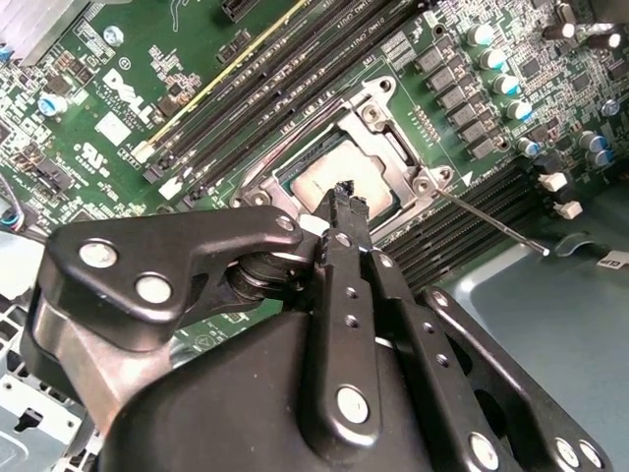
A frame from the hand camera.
The distance between the lens and the spot at pixel 175,434 is 55 mm.
The distance from the camera to the spot at pixel 606,360 comes out to 155 mm.
The distance of the spot at pixel 606,360 from the spot at pixel 596,150 is about 101 mm.
Going straight from the spot at pixel 467,68 to the spot at pixel 118,283 covers 175 mm.
In this image, the depth of the spot at pixel 596,150 is roughly 190 mm.
